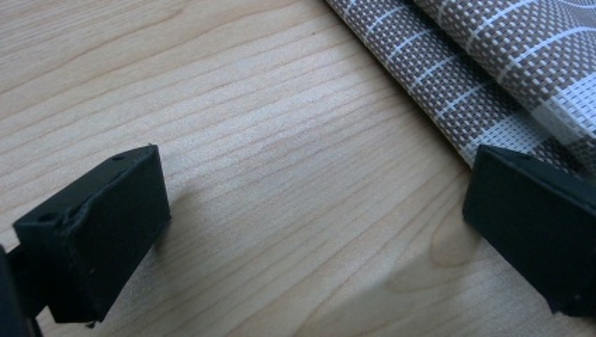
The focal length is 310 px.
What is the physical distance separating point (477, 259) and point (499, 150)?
37mm

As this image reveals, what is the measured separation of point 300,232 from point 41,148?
9.2cm

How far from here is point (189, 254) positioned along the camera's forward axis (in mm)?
92

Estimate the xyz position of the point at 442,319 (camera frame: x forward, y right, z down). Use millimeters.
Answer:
(87, 41, 43)

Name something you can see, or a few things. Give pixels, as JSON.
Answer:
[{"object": "folded mat", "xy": [492, 77]}]

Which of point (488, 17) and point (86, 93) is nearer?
point (488, 17)

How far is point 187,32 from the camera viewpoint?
0.404ft

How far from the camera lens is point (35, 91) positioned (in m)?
0.111

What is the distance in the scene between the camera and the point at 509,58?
0.082 meters

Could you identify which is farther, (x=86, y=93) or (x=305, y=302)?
(x=86, y=93)

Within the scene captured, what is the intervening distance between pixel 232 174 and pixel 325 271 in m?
0.043

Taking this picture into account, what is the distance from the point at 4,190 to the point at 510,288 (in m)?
0.160

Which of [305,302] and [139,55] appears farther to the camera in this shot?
[139,55]

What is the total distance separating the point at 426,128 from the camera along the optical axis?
11.0 centimetres

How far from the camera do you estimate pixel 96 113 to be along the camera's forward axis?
0.355ft

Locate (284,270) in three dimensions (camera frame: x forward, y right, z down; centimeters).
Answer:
(9.1, -0.4, 3.0)

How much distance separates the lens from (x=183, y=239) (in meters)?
0.093

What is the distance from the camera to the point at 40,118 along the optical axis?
10.7cm
